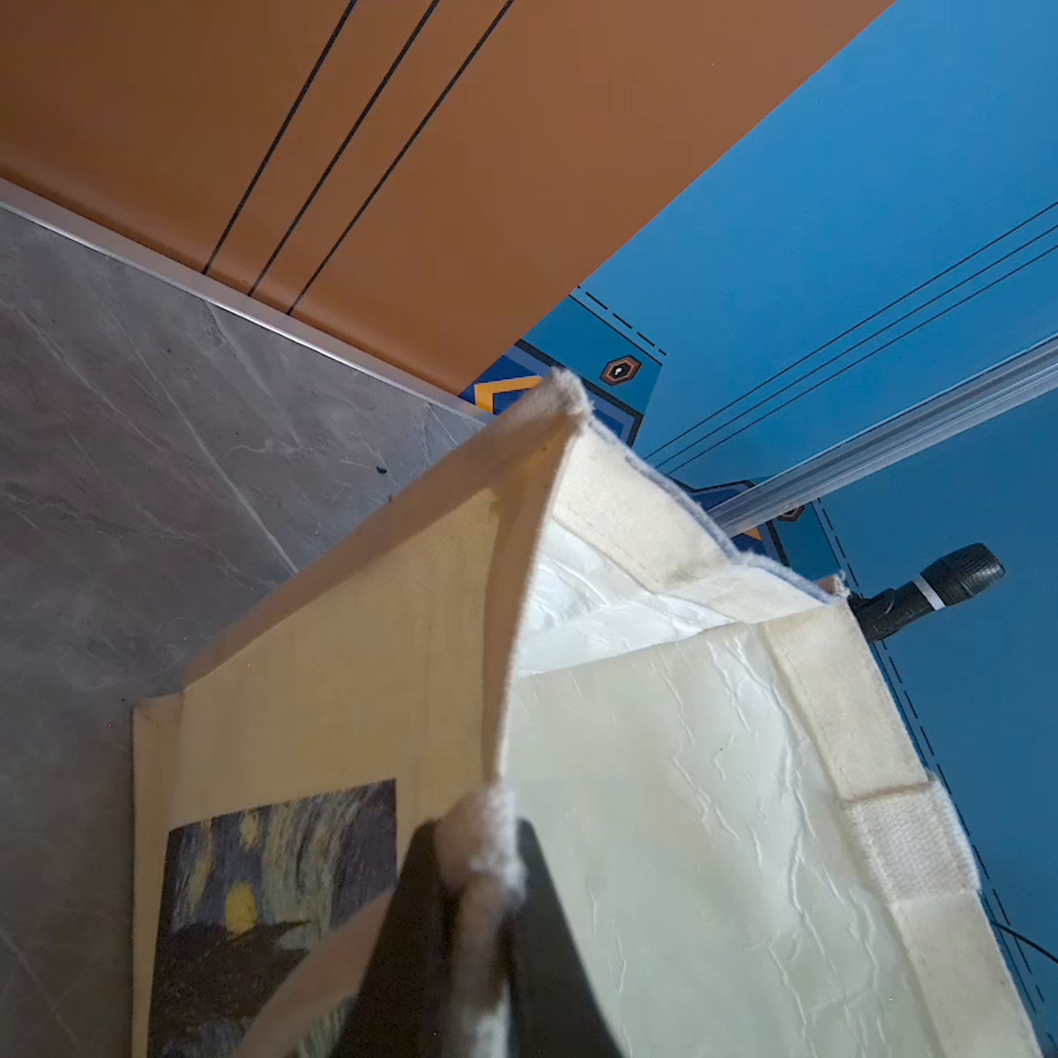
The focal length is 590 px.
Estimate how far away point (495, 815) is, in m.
0.083
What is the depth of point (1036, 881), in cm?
72.6
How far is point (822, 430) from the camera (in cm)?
87.3
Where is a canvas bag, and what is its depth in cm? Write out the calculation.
Location: (709, 733)
Edges: (136, 716), (897, 716)
Size in the image = 897 - 136 = 761 px
True size ≈ 35.0 cm
Depth = focal length × true size / size in the image = 590 × 35.0 / 761 = 27.1 cm
